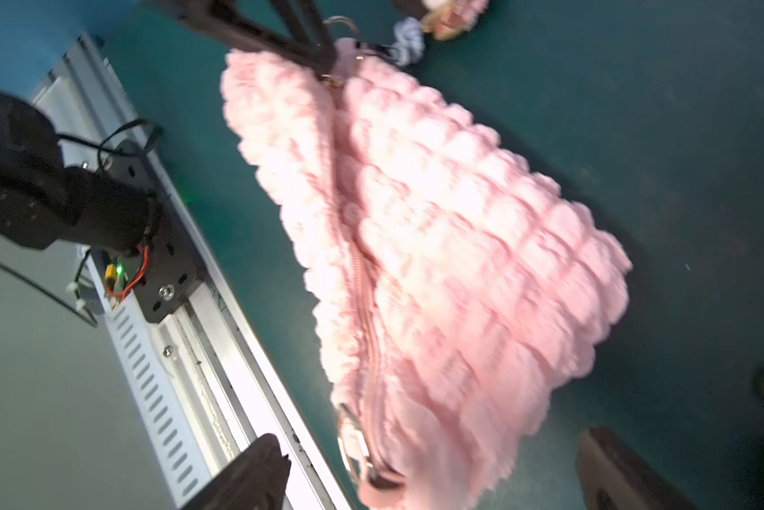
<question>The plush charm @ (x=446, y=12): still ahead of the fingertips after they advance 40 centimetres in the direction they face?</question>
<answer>No</answer>
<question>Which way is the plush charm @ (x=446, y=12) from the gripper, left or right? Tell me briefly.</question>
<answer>Right, I think.</answer>
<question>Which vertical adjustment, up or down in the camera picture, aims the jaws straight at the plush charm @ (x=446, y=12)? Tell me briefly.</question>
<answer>Shift up, then it points at the plush charm @ (x=446, y=12).</answer>
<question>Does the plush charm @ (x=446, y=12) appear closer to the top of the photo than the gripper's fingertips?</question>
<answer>Yes.</answer>
